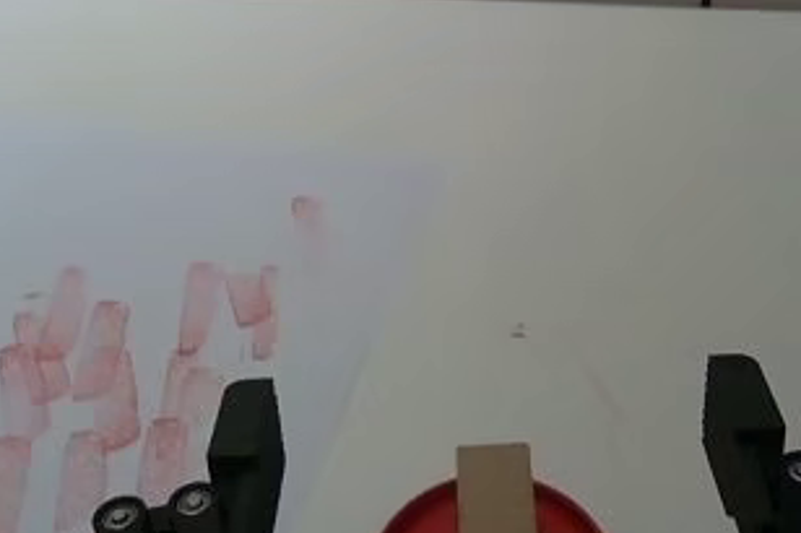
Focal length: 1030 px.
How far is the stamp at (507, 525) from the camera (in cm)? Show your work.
Physical span ≈ 1.8 cm
Endpoints: (460, 529), (537, 524)
Span in pixels = sqrt((537 - 460)^2 + (529 - 524)^2) = 77 px
Depth = focal length * physical span / span in pixels = 1030 * 1.8 / 77 = 24.1 cm
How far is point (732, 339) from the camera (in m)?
0.332
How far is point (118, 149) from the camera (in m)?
0.410
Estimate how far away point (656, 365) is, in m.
0.324
